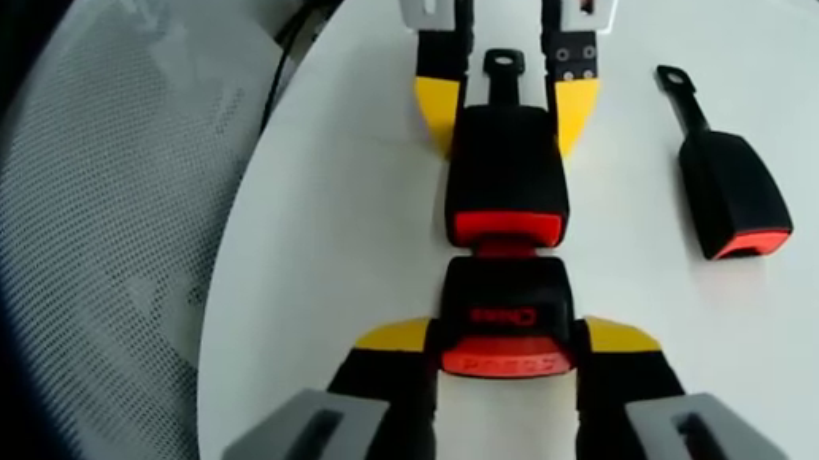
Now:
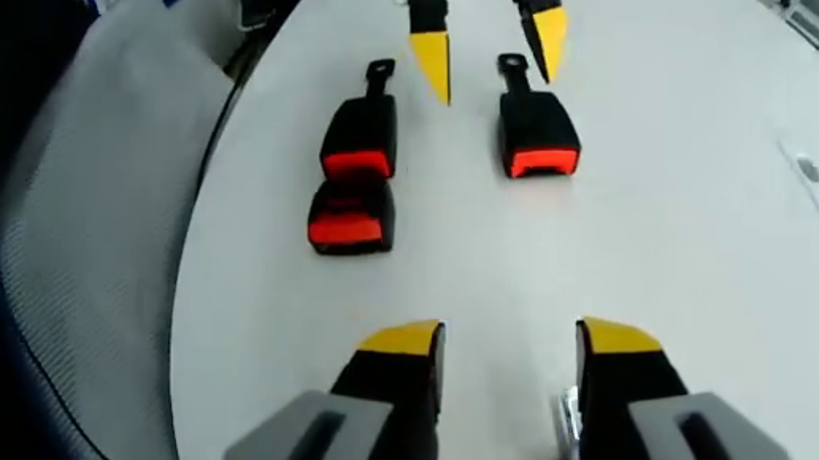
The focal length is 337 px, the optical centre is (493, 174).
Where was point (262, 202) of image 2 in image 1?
[330, 254]
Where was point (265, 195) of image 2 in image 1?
[336, 244]
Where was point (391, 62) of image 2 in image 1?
[517, 56]
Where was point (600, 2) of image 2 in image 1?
[729, 13]
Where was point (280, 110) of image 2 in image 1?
[355, 102]
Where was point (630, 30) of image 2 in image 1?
[767, 54]
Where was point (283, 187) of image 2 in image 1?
[365, 235]
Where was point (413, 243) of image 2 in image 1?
hidden
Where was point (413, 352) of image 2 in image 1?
on the gripper
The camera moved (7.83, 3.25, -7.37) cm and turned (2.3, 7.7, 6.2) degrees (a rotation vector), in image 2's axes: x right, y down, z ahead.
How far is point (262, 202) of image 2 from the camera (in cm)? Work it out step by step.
Same point in image 1: (330, 254)
Lens distortion: too large to triangulate
Depth by eye ≈ 20.5 cm
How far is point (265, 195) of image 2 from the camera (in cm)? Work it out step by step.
Same point in image 1: (336, 244)
Lens distortion: too large to triangulate
Depth by eye ≈ 20.8 cm
